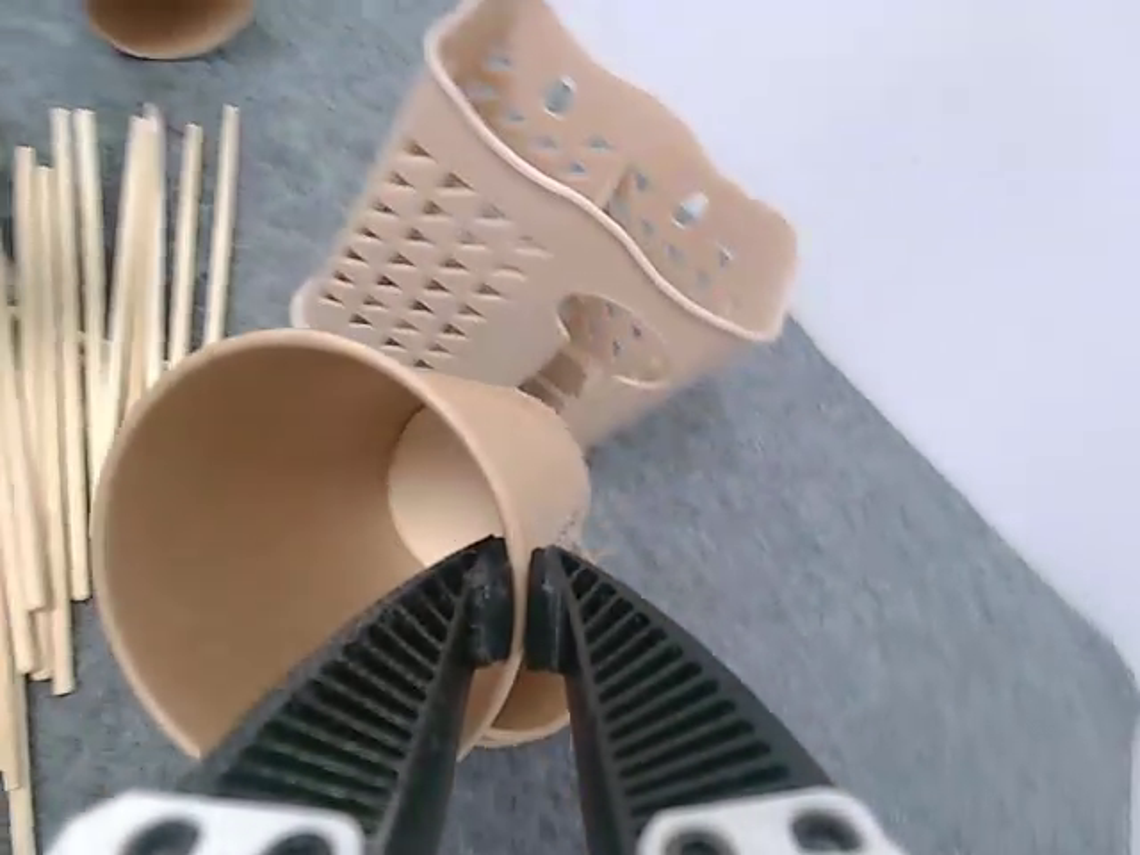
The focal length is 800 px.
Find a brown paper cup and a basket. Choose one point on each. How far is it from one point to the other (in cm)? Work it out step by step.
Brown paper cup: at (145, 27), depth ≈ 36.9 cm
Basket: at (547, 241), depth ≈ 26.4 cm
Gap across the image ≈ 22.6 cm
Depth gap = 36.9 - 26.4 = 10.5 cm
Total distance = √(gap across the image² + depth gap²) = √(22.6² + 10.5²) = 24.9 cm
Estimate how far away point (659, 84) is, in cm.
51.4
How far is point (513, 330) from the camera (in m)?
0.303
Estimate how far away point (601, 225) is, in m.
0.252
